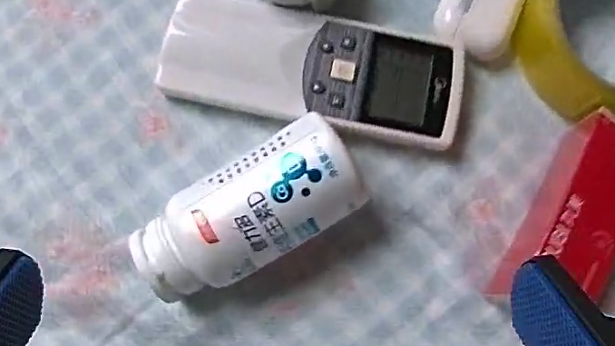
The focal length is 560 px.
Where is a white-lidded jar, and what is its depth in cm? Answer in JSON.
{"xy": [290, 187], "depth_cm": 22.0}
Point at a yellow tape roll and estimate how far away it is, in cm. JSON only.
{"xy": [598, 32], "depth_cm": 28.4}
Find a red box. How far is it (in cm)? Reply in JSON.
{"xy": [588, 200], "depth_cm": 21.9}
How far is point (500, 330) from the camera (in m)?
0.238
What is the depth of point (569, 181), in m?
0.224
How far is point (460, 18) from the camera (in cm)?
27.5
